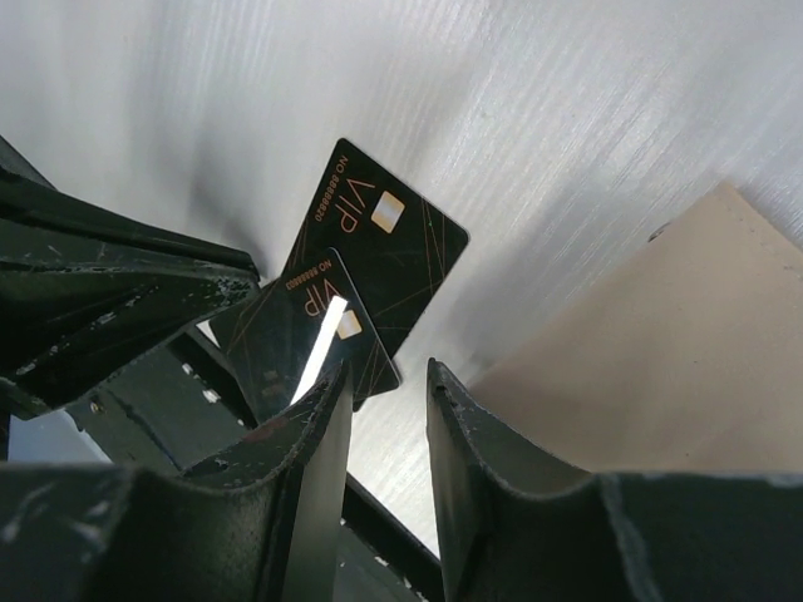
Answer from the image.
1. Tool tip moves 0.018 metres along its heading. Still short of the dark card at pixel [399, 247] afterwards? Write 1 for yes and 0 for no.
1
